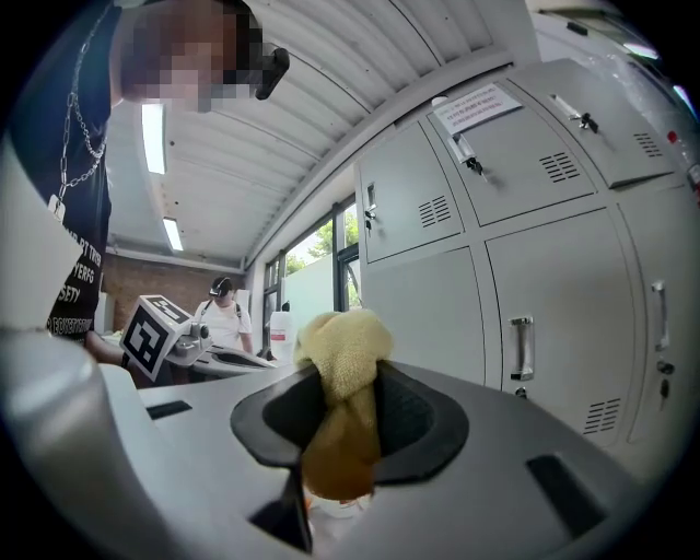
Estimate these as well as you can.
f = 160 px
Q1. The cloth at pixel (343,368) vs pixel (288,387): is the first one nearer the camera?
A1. No

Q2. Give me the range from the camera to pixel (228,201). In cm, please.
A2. 200.9 cm

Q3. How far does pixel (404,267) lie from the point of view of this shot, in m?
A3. 0.378 m

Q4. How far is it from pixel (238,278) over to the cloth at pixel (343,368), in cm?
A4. 510.0 cm

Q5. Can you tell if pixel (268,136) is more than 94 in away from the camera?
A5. No

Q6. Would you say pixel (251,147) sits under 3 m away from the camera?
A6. Yes

